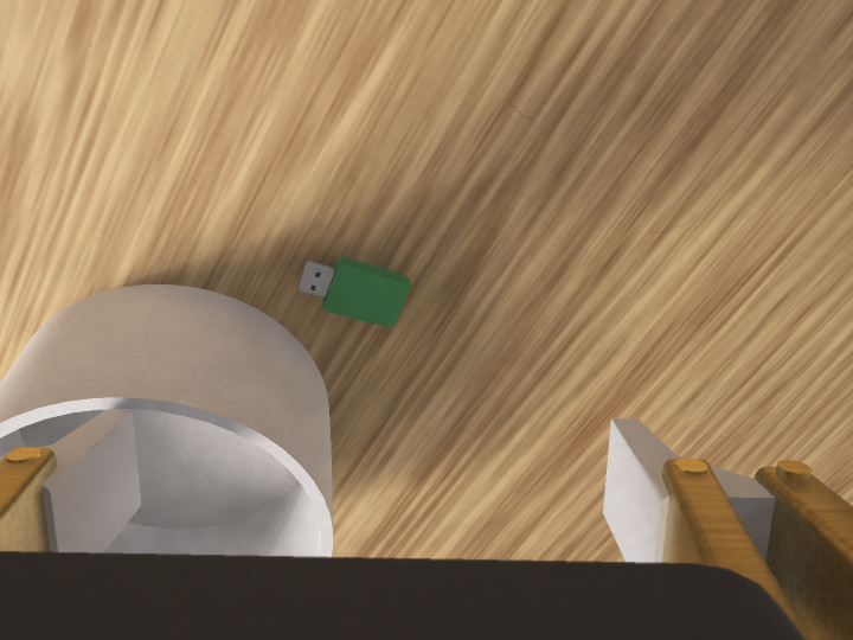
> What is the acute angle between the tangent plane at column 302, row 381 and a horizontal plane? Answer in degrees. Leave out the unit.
89
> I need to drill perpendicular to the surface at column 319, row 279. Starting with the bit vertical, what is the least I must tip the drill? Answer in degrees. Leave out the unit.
0
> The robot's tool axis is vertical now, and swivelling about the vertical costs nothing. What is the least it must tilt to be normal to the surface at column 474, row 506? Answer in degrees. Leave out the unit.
0
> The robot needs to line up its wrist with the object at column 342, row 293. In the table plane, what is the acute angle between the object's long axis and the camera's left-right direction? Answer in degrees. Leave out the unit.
22
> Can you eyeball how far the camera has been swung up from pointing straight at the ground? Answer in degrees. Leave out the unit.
33
